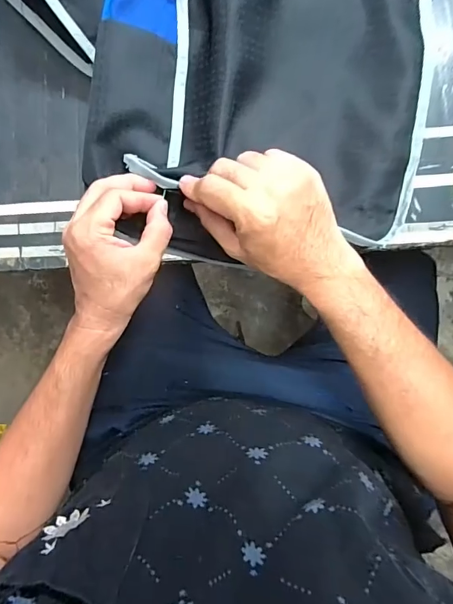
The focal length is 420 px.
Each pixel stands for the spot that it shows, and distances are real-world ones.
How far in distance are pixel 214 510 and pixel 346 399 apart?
0.276m

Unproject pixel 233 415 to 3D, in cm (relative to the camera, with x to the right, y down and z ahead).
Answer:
(0.2, 10.6, 39.9)

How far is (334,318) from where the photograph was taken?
14.44 inches

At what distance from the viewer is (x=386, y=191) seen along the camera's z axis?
0.449m

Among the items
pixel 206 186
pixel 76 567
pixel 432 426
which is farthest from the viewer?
pixel 432 426

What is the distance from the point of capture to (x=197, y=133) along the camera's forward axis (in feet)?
1.370

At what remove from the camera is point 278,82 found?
16.44 inches

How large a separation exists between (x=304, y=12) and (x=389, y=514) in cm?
46.6

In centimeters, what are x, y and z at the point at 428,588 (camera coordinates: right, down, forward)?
(10.5, 15.4, 24.8)

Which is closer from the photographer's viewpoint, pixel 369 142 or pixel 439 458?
pixel 439 458

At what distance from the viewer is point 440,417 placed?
14.46 inches

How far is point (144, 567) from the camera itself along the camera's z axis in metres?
0.231

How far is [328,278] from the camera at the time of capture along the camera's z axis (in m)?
0.359

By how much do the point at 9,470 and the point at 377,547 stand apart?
0.936 feet

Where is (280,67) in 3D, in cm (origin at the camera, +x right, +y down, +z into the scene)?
(4.8, -23.1, 41.5)

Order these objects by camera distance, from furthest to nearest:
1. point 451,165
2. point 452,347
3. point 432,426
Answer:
point 452,347 → point 451,165 → point 432,426

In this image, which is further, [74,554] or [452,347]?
[452,347]

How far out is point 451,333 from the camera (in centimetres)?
131.3

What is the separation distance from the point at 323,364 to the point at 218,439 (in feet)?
0.761

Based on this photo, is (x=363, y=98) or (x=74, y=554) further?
(x=363, y=98)

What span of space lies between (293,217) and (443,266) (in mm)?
1125

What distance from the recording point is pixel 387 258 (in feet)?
2.280

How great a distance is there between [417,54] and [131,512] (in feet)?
1.536
